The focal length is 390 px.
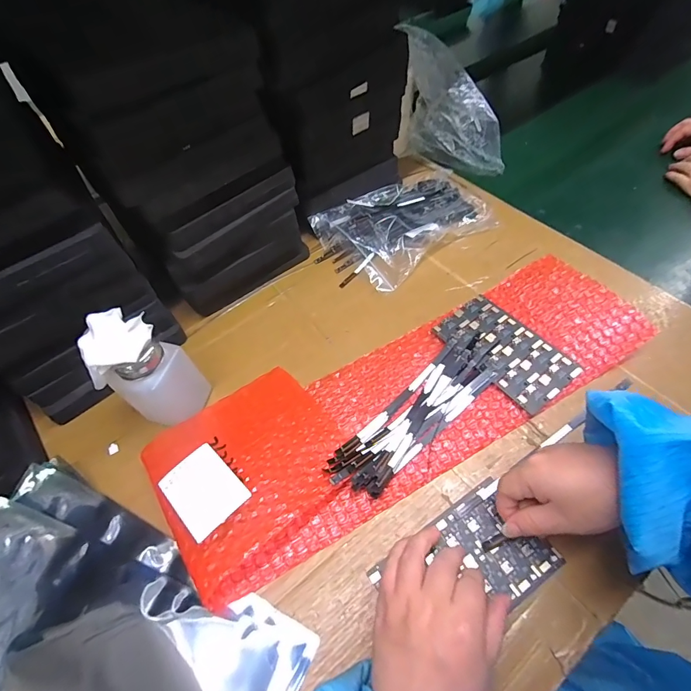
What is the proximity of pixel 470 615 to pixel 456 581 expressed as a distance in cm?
2.1

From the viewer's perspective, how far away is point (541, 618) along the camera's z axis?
0.937ft

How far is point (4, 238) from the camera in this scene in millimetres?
290

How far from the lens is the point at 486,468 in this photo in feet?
1.14

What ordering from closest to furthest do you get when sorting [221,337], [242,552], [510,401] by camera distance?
1. [242,552]
2. [510,401]
3. [221,337]

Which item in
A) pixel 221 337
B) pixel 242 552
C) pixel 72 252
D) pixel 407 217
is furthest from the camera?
pixel 407 217

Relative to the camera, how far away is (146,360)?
328 mm

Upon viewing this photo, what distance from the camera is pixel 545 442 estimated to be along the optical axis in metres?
0.36

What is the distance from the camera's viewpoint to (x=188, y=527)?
30.5 cm

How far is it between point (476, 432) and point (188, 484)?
0.26 m

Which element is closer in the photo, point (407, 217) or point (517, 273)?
point (517, 273)

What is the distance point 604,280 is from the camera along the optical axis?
442 millimetres

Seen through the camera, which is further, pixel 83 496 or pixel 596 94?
pixel 596 94

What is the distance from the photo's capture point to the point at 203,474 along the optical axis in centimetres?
33.2

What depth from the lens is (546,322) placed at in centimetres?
42.4

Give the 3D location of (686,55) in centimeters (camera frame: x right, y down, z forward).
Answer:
(65.6, -55.8, 75.3)

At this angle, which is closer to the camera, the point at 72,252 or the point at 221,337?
the point at 72,252

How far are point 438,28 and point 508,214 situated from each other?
3.264 feet

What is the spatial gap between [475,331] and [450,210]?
7.60 inches

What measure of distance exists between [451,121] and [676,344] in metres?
0.39

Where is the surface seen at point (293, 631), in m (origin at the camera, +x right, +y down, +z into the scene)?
(-0.039, 0.212, 0.291)

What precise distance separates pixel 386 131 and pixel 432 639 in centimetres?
52.9

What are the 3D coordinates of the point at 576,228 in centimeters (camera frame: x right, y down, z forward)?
(32.3, -16.3, 54.7)
